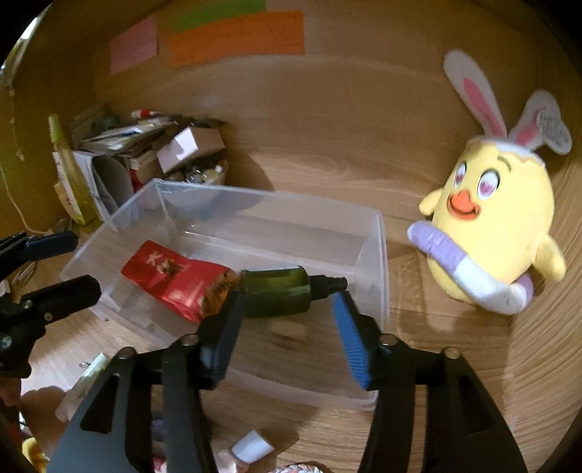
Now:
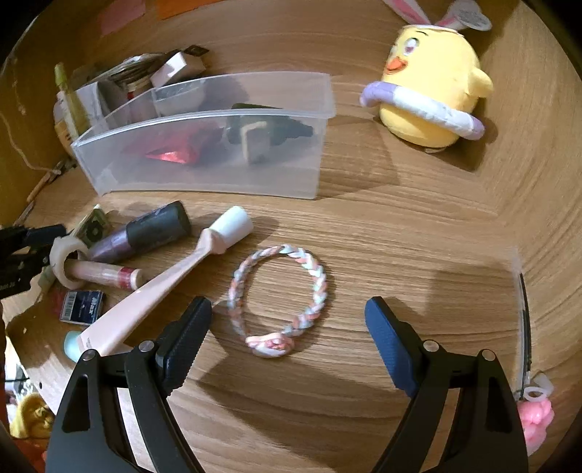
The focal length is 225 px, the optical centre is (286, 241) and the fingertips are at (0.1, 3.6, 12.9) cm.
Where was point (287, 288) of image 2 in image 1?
out of view
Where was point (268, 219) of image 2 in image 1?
[290, 431]
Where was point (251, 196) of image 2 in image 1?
[273, 398]
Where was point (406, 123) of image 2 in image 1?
[457, 289]
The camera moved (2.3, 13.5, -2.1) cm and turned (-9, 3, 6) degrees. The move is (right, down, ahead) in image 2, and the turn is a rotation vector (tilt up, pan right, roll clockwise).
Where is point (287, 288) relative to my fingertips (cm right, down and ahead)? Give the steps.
Match in image 1: out of view, so can't triangulate
Depth by eye: about 13.0 cm
Right of the camera = (x - centre x) * depth / focal length = (287 - 286) * 13.0 / 225 = 0.1 cm
Down from the camera = (y - centre y) * depth / focal length = (288 - 241) * 13.0 / 225 = 2.7 cm
Offset = (right, down, depth) - fingertips = (0.1, 2.7, 13.0) - (0.1, 3.6, 12.9) = (0.0, -0.9, 0.1) cm
Would the fingertips close on that exact spot? yes
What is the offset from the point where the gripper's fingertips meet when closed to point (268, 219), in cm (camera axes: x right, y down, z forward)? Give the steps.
Match in image 1: (290, 431)
Lens distortion: too large to triangulate
Depth by eye: about 16.4 cm
Right of the camera = (x - centre x) * depth / focal length = (268 - 286) * 16.4 / 225 = -1.3 cm
Down from the camera = (y - centre y) * depth / focal length = (219 - 241) * 16.4 / 225 = -1.6 cm
Offset = (right, down, depth) - fingertips = (-1.3, -1.6, 16.4) - (0.1, 3.6, 12.9) = (-1.4, -5.2, 3.5) cm
Would the fingertips close on that exact spot? no
